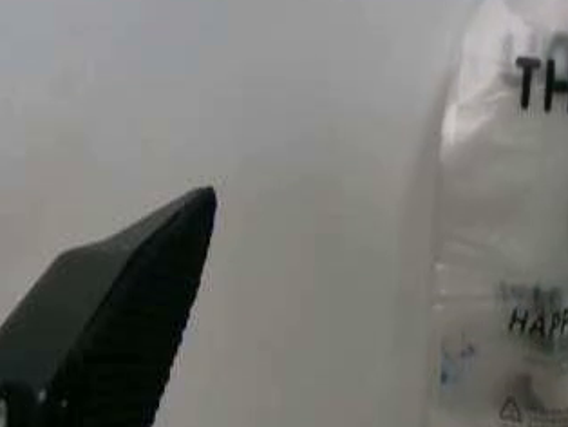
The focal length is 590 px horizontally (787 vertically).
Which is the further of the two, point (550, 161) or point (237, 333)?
point (237, 333)

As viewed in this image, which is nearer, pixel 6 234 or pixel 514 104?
pixel 514 104

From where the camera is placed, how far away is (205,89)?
1.582 ft

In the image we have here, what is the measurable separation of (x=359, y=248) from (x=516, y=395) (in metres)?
0.159

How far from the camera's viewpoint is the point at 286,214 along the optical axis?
50.0 centimetres

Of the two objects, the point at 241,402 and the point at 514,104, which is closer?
the point at 514,104

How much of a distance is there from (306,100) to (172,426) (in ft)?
0.842

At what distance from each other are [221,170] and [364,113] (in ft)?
0.399

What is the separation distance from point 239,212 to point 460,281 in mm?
187

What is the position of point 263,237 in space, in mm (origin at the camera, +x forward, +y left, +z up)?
(507, 15, -15)

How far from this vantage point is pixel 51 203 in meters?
0.520

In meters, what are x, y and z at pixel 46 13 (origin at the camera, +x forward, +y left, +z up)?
(0.481, 0.175, 0.113)

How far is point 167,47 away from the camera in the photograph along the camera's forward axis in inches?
18.79

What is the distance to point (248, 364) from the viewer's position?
53.7 centimetres

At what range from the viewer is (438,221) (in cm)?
44.7

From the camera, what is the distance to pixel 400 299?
0.506 meters

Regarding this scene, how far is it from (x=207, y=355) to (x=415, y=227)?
0.663 feet

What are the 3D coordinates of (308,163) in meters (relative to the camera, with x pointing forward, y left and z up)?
(0.487, -0.022, 0.031)

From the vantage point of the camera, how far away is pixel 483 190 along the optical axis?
42.9 cm

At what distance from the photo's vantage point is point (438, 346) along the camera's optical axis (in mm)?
462

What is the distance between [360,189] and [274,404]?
0.172 m
